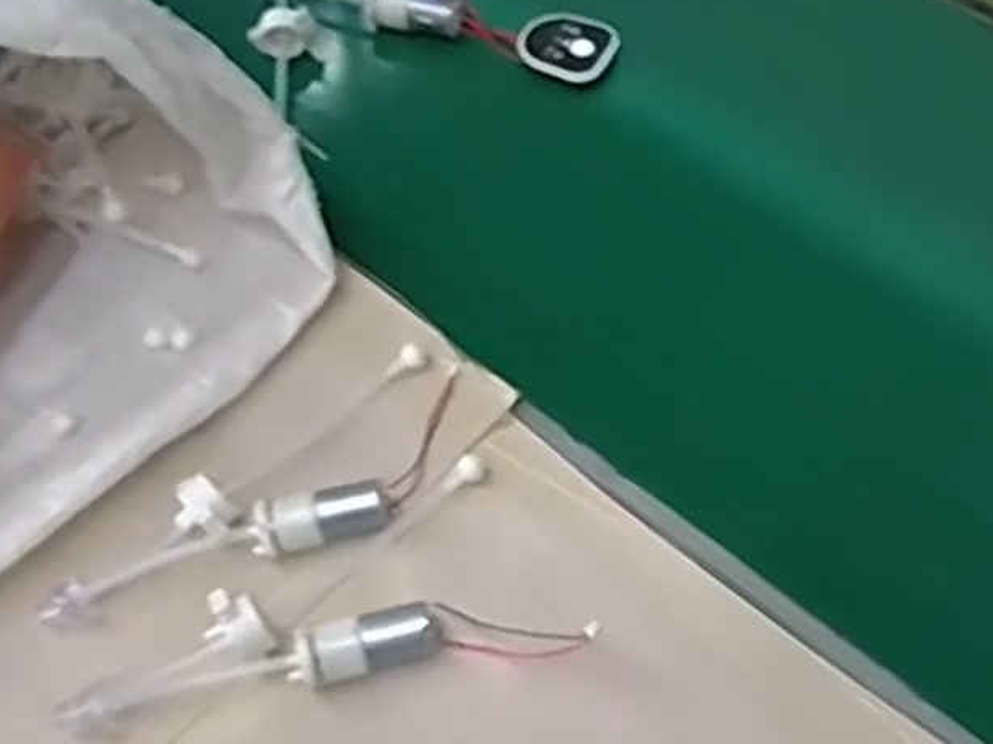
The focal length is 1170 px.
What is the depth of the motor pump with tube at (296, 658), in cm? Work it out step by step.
Edge pixels: (60, 719), (593, 620)
Actual size ≈ 23.9 cm
Size in pixels = √((593 - 60)² + (719 - 620)²) = 542 px
Depth = focal length × actual size / size in pixels = 1170 × 23.9 / 542 = 51.6 cm
